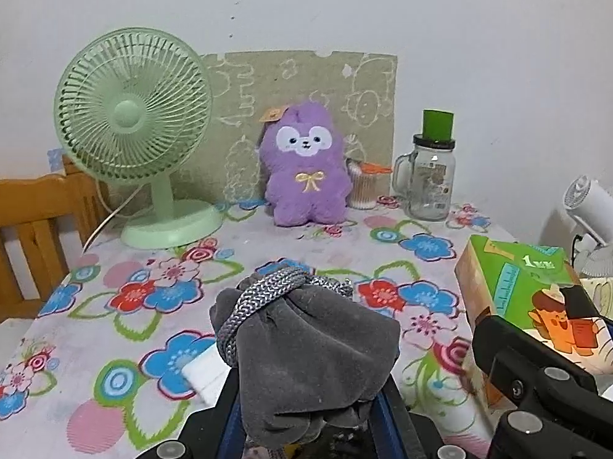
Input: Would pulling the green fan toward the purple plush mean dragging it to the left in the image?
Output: no
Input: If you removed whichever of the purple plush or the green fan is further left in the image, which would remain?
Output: the purple plush
